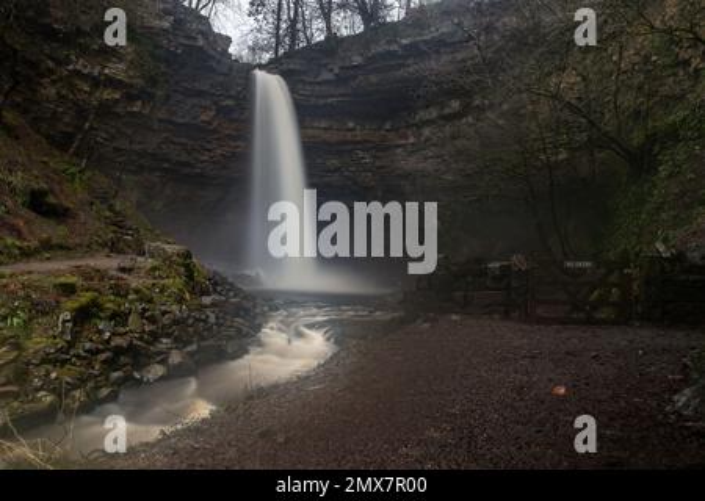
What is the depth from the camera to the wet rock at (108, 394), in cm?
769.1
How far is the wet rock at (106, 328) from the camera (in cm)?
882.8
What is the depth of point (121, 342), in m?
8.781
